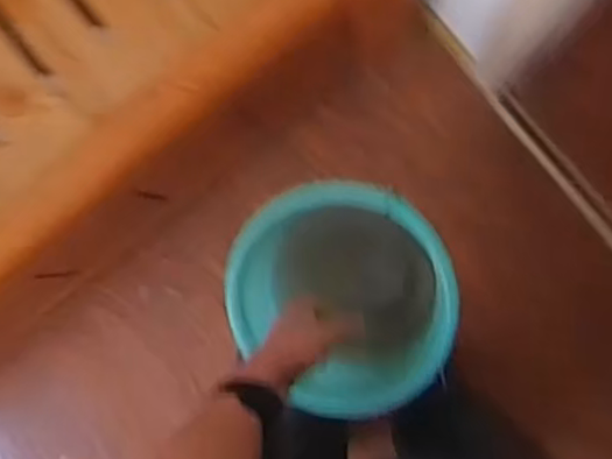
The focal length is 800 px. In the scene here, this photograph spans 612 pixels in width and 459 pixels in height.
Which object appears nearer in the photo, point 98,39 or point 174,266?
point 98,39

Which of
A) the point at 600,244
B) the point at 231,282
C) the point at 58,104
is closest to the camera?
the point at 231,282

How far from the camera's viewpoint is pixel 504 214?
5.048 feet

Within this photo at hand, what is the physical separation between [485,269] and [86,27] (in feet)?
2.917

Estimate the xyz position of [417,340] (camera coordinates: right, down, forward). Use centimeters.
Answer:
(15.1, 15.1, 107.6)

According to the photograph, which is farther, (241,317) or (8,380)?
(8,380)

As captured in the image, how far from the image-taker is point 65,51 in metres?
1.139

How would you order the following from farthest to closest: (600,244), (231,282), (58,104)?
(600,244)
(58,104)
(231,282)

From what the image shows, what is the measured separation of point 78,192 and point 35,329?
533mm

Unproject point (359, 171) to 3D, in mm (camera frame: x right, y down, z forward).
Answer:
(105, -113, 1565)

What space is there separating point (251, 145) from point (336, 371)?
0.569 metres

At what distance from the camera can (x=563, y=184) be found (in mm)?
1454

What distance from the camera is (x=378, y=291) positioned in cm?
109.0

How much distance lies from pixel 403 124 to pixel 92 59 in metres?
0.630

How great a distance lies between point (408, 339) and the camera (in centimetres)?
108.1

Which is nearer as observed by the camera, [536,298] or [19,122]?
[19,122]

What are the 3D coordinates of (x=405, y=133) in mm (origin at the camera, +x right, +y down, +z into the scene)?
(190, -185, 1537)

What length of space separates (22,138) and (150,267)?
0.462m

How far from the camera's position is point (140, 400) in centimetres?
155.4

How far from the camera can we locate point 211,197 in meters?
1.514

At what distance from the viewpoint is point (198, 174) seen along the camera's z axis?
4.896ft

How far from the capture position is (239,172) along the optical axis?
4.996 feet

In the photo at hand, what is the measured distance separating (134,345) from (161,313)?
82 millimetres
